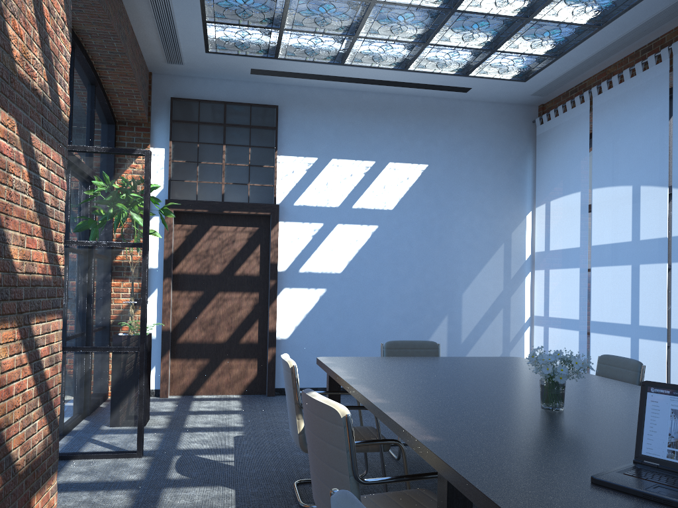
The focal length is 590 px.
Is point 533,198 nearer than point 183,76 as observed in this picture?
No

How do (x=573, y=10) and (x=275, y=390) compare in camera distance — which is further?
(x=275, y=390)

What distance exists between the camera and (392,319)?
25.6 feet

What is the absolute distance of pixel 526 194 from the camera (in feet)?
26.8

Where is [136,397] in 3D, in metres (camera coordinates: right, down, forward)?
(-1.62, 0.96, 4.69)

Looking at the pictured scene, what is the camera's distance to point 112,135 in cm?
706

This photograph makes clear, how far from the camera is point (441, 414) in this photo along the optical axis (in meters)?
2.67

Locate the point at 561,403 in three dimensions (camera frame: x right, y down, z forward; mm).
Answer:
(1065, 607, 2813)

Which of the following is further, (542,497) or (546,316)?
(546,316)

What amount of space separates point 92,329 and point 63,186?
4.78 ft

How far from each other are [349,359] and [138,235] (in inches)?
77.2

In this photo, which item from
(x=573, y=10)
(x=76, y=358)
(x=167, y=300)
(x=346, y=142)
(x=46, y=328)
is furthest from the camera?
(x=346, y=142)

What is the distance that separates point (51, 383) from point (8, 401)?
0.68 metres

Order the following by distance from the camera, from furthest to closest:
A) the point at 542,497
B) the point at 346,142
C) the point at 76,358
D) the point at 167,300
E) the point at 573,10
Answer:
the point at 346,142 → the point at 167,300 → the point at 573,10 → the point at 76,358 → the point at 542,497

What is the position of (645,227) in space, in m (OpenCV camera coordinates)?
(3.10, -0.50, 5.93)

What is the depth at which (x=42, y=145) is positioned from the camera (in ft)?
10.4

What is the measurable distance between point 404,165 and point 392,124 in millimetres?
576

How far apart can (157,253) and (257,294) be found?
4.40 feet

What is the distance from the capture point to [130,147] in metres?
7.16

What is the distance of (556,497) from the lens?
161cm

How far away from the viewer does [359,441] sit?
2.82 meters

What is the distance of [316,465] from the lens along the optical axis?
252 cm

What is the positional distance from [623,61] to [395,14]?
2.75 metres
